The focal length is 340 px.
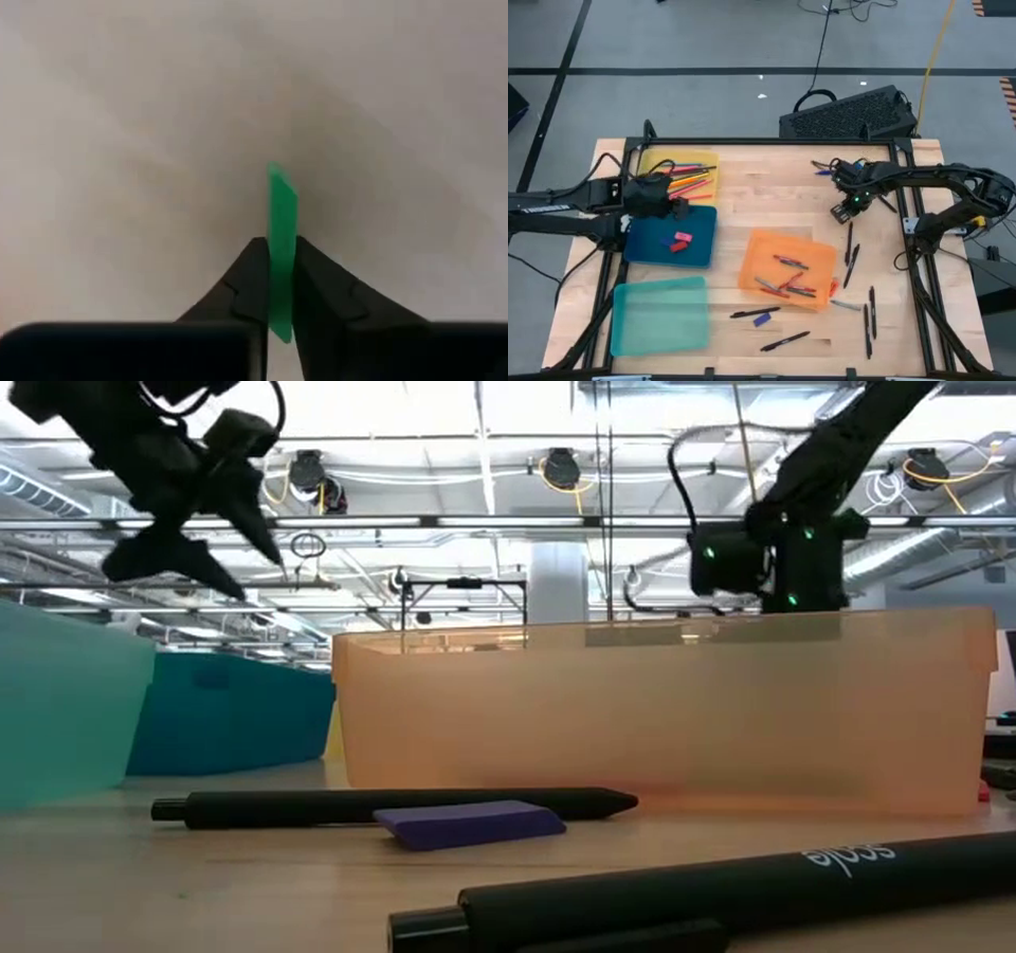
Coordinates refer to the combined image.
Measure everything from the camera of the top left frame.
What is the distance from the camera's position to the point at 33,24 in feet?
0.350

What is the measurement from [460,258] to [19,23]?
0.163m

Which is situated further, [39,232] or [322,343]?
[39,232]

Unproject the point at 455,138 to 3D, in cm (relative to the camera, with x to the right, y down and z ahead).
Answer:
(6.1, -1.6, 10.6)

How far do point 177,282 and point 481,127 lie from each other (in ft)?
0.368

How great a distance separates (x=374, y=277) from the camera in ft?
0.391

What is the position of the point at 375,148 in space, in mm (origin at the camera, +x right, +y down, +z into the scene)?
(38, -13, 108)

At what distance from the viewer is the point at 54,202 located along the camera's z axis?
121 mm

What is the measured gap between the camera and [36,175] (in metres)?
0.119

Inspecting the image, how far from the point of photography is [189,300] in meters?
0.127

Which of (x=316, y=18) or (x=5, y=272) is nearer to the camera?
(x=316, y=18)

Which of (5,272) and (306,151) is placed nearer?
(306,151)

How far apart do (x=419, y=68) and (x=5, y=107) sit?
0.442 ft

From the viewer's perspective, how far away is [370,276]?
119 millimetres

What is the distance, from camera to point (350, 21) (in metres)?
0.100

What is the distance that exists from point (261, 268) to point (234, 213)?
0.126 ft

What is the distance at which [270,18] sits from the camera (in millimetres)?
101
